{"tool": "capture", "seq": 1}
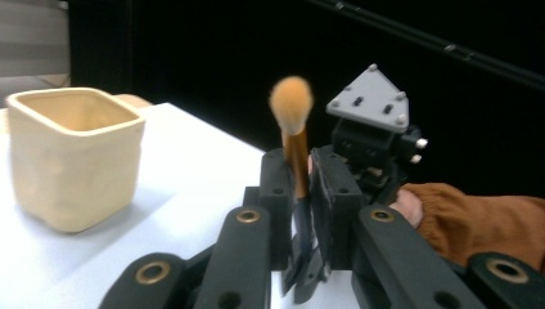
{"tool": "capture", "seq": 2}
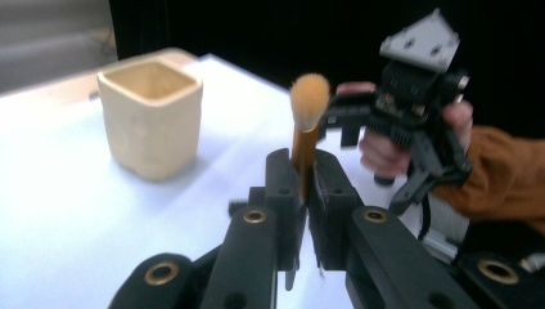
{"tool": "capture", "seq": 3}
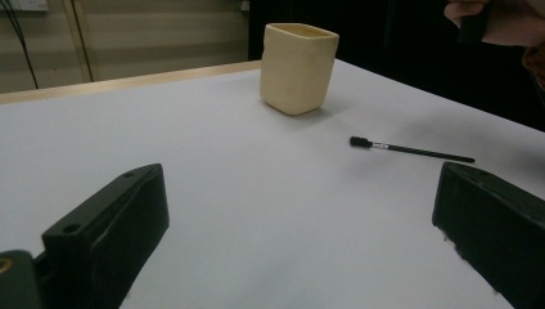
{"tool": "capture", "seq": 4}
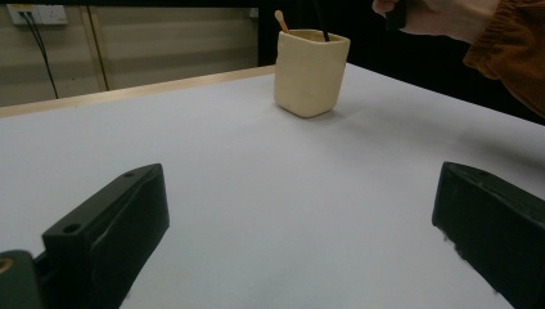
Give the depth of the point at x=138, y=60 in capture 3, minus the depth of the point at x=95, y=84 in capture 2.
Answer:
987 millimetres
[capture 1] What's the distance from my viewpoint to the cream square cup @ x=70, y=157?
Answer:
218 millimetres
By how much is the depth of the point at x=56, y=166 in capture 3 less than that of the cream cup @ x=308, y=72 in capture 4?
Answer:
119 millimetres
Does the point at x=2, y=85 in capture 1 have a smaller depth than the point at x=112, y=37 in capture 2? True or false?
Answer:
True
